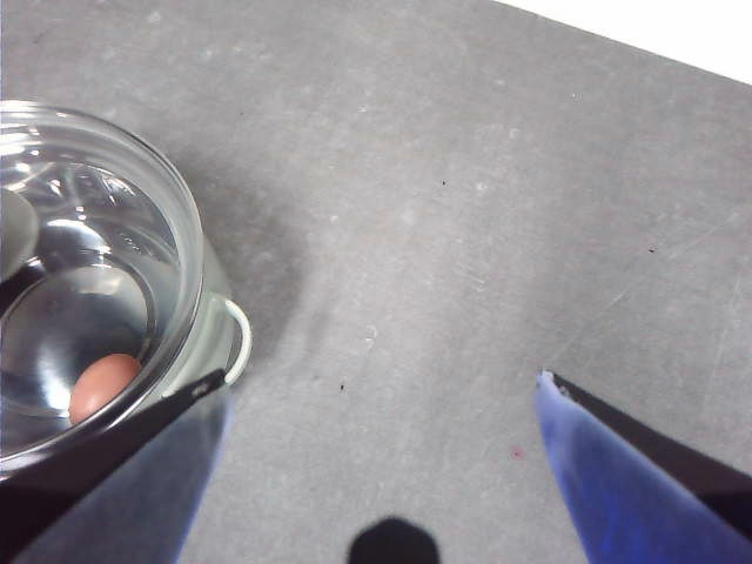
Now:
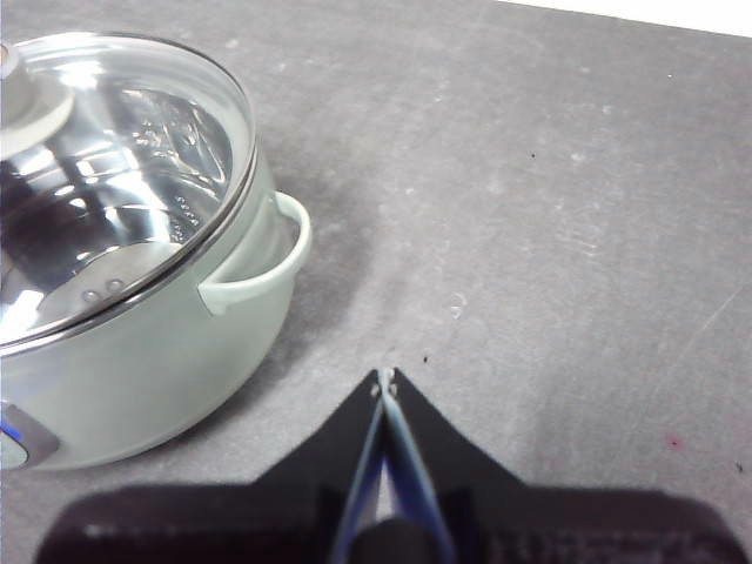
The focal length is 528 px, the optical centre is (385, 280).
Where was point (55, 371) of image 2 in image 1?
hidden
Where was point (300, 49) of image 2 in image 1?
[226, 32]
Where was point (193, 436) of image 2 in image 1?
hidden
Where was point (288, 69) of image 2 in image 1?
[215, 59]
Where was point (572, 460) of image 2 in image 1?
[444, 468]
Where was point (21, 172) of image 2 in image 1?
out of view
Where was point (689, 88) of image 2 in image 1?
[587, 112]
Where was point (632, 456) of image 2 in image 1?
[486, 464]
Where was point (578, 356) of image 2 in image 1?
[458, 383]
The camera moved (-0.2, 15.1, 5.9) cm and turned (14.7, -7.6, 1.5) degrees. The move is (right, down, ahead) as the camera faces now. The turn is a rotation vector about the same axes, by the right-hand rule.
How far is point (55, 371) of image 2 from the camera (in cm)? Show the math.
Match in image 1: hidden, so can't triangulate
Depth ≈ 23.1 cm
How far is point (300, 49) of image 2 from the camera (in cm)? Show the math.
Match in image 1: (226, 32)
Lens distortion: small
With the camera's turn undone = (226, 32) rotated by (-14.7, 7.6, -1.5) degrees = (305, 190)
Disparity in y = 190 − 49 = 141 px
Pixels from centre = 190 − 280 = -90 px
Depth = (focal length × move down − pixels from centre × move ahead) ÷ disparity = (528 × 15.1 − (-90) × 5.9) ÷ 141 = (7972.8 − (-531)) ÷ 141 = 8503.8 ÷ 141 = 60.3 cm
